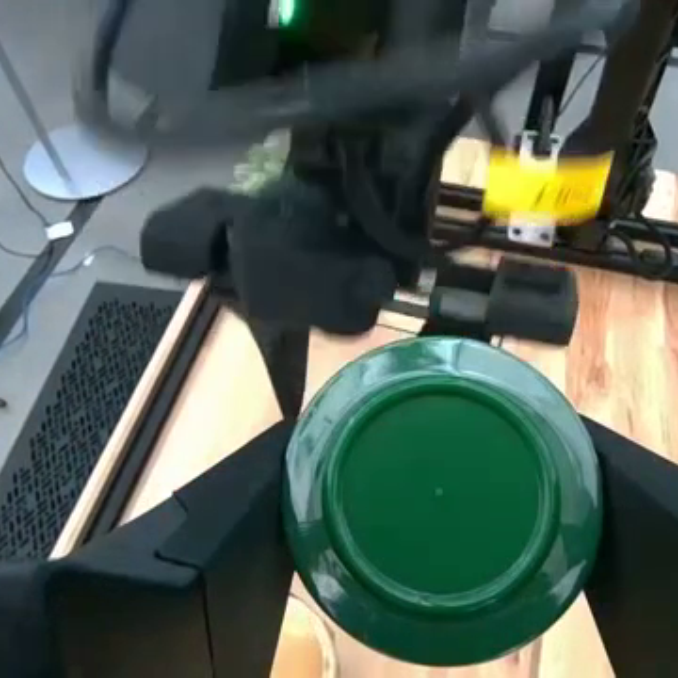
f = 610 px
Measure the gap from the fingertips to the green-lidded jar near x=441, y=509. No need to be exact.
3 centimetres.
